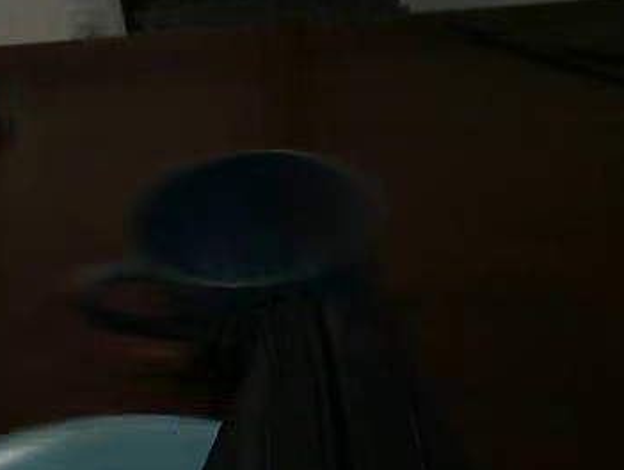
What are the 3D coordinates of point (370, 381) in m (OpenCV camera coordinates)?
(0.007, 0.017, 0.085)

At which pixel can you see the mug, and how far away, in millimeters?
(248, 225), 313 millimeters

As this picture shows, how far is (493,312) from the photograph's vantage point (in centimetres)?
31.2

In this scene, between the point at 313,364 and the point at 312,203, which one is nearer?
the point at 313,364

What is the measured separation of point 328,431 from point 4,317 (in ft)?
0.944

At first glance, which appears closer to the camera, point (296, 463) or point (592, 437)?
point (296, 463)

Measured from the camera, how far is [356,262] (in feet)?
0.824

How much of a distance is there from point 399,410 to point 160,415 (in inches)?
8.14

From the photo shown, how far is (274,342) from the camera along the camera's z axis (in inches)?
3.55

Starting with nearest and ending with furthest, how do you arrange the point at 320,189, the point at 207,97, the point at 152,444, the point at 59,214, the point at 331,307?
the point at 331,307 → the point at 152,444 → the point at 320,189 → the point at 59,214 → the point at 207,97

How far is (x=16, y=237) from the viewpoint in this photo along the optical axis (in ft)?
1.262

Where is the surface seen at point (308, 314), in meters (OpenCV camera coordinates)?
(-0.001, 0.010, 0.096)

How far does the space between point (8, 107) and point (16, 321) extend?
26.3 centimetres

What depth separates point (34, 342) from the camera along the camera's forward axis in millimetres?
311

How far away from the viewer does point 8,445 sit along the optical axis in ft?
0.780

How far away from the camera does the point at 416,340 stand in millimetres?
299

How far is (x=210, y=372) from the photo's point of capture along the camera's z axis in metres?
0.289

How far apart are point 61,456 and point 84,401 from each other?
0.044 metres
